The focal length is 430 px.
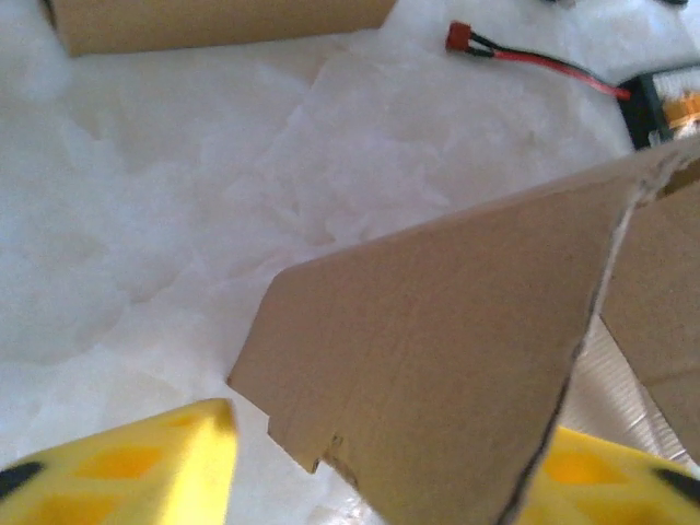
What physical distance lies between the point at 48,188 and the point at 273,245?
0.084 metres

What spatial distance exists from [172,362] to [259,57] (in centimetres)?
13.7

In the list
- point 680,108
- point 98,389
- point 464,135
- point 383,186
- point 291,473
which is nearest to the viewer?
point 98,389

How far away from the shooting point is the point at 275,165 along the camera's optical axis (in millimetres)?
189

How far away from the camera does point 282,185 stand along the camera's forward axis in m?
0.190

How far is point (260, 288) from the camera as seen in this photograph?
179 millimetres

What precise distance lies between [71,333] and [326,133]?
0.133 metres

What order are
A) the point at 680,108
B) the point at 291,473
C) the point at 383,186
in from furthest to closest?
1. the point at 680,108
2. the point at 383,186
3. the point at 291,473

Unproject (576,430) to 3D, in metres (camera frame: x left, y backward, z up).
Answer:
(-0.132, -0.240, -0.092)

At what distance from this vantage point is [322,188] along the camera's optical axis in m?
0.197

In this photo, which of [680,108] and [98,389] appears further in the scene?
[680,108]

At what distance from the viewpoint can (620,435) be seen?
253mm

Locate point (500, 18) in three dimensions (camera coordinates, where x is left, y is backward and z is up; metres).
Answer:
(-0.098, -0.266, 0.155)

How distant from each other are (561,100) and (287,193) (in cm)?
20.5

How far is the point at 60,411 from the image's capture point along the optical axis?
144 mm

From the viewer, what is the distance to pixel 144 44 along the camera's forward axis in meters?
0.169

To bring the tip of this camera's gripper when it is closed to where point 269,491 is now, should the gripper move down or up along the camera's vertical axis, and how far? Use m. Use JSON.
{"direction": "down", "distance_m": 0.055}

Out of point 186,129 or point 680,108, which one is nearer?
point 186,129

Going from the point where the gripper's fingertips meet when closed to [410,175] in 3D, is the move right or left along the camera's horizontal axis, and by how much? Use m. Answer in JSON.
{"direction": "right", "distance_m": 0.034}

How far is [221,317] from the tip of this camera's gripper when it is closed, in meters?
0.092

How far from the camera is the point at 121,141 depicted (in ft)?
0.541

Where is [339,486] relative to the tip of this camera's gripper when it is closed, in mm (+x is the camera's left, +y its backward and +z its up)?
(2, -87, -59)

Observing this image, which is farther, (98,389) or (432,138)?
(432,138)

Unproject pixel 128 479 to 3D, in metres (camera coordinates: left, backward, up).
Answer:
(0.030, -0.060, -0.030)

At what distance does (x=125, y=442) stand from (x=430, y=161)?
19.5 cm

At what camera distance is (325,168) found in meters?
0.200

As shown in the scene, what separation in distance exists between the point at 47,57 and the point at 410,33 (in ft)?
0.565
